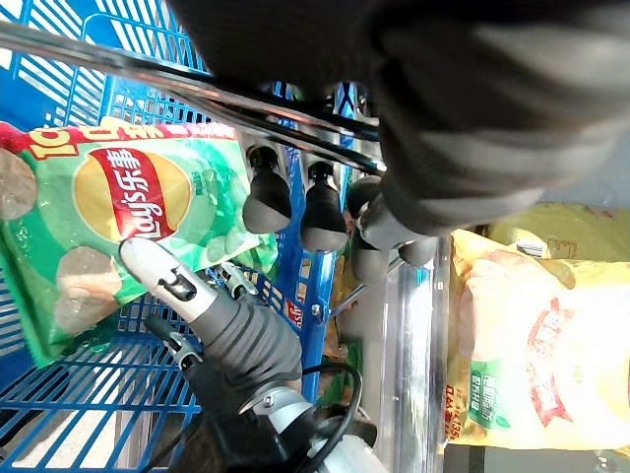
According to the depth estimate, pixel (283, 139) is 11.1 centimetres from the camera.
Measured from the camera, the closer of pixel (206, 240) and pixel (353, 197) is pixel (353, 197).
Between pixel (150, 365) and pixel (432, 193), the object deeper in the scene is pixel (150, 365).
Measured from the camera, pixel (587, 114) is 4.9 centimetres away.
